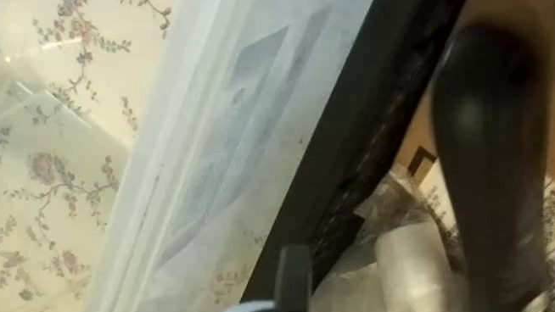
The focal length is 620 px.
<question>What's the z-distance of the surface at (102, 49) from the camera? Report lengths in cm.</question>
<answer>approx. 60.2 centimetres</answer>
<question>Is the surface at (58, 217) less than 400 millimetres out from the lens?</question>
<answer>no</answer>
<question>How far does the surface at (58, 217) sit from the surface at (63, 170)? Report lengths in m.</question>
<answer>approx. 0.065 metres</answer>
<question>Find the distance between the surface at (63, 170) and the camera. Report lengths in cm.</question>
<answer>approx. 69.3 centimetres</answer>
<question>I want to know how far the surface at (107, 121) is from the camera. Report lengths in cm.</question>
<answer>approx. 63.3 centimetres</answer>
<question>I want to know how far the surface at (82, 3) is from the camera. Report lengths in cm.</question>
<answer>approx. 59.4 centimetres</answer>
